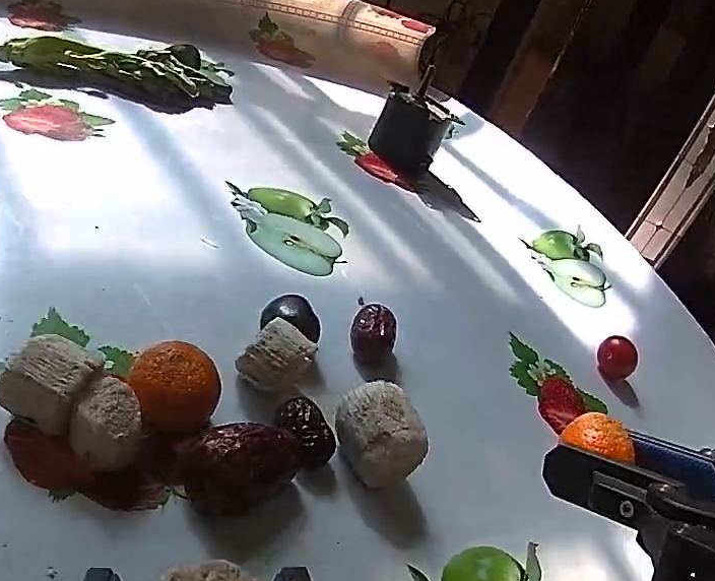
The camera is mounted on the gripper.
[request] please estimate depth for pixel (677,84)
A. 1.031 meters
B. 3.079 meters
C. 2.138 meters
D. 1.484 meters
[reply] C
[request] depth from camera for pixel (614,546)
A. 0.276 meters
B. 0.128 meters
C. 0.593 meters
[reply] A
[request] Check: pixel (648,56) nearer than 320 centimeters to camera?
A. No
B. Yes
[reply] B
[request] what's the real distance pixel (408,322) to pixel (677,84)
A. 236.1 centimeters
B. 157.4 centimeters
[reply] A
